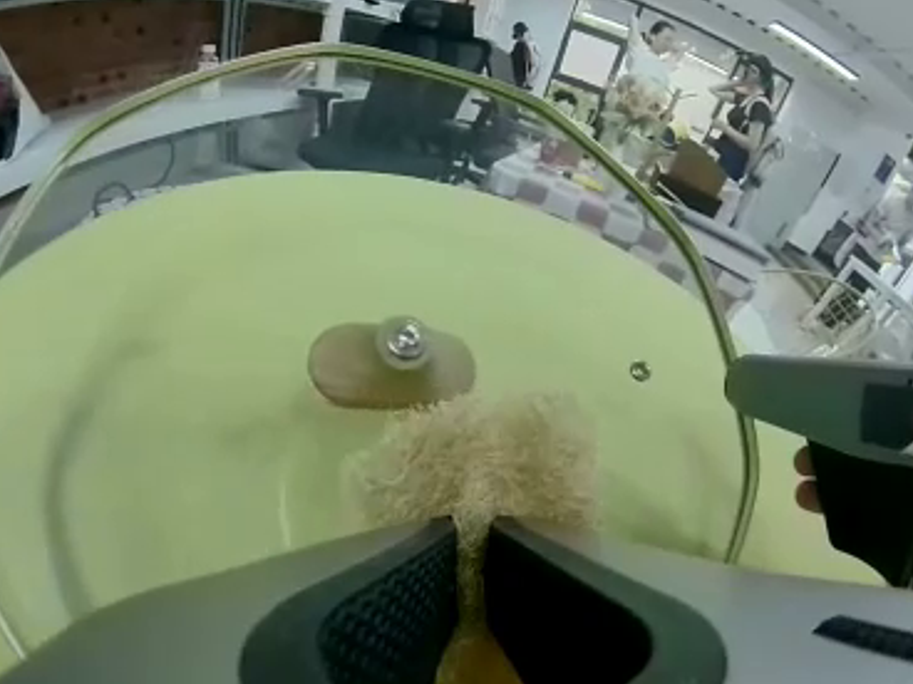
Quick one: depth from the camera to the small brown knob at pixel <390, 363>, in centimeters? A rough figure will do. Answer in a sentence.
That's 14 centimetres.
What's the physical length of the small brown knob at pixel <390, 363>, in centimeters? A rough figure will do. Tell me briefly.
7 centimetres or so.
